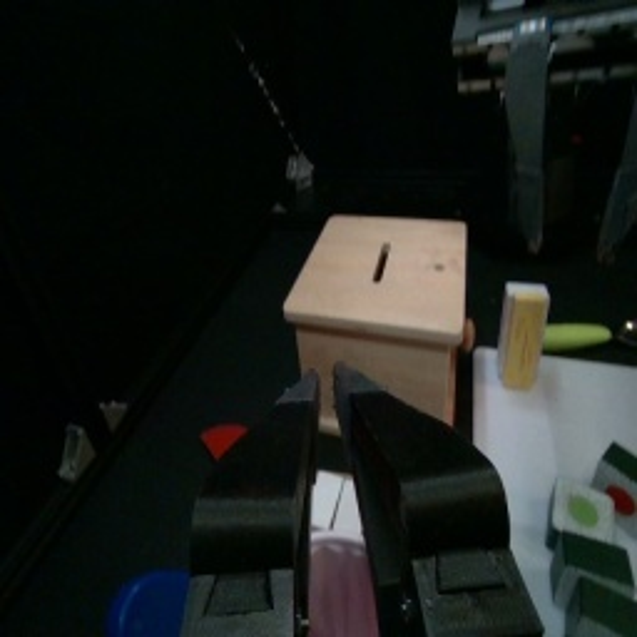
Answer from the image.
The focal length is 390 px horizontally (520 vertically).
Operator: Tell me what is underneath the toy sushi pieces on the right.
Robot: The toy sushi pieces are on a white board.
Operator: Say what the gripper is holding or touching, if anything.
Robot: The gripper doesn't appear to be holding anything.
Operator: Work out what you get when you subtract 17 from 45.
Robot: 28
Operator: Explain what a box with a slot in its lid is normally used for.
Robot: It is normally used for dropping things such as coins or shapes inside through the slot.
Operator: Camera-to-point (456, 205) range? Reply in plain English.
Robot: The image puts point (456, 205) at a depth of 65 cm.
